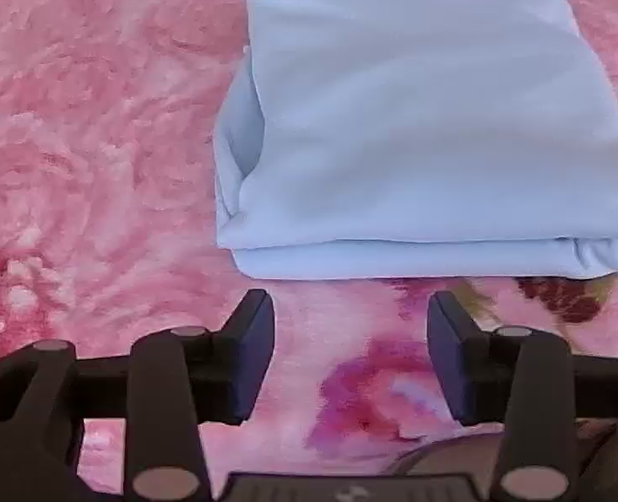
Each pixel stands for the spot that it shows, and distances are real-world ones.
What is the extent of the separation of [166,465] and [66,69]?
1.429 feet

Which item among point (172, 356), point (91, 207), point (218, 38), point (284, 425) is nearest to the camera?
point (172, 356)

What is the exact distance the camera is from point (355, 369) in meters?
0.28

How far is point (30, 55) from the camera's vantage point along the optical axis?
1.503 ft

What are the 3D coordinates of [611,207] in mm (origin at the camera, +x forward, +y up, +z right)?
(267, 17, 138)

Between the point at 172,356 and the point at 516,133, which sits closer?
the point at 172,356

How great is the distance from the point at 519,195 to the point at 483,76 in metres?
0.09

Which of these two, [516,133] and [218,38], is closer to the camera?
[516,133]

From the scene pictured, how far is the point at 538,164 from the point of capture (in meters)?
0.28

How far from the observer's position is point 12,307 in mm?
305

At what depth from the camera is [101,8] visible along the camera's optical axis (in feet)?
1.64

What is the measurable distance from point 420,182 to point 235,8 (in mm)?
279

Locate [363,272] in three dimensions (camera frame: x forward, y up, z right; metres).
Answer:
(0.297, -0.010, 0.025)

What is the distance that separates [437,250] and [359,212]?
41 mm

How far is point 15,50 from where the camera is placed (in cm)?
46.3

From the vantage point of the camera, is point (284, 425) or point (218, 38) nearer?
point (284, 425)

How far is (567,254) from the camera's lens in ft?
0.92

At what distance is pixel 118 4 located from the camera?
0.50 metres

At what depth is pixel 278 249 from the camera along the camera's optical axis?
0.30 meters

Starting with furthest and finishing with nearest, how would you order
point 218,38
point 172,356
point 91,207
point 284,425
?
1. point 218,38
2. point 91,207
3. point 284,425
4. point 172,356

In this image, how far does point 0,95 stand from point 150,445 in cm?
42.8

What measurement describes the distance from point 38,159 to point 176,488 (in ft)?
1.17

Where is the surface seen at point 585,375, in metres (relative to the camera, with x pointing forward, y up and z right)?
(0.092, -0.021, 0.043)
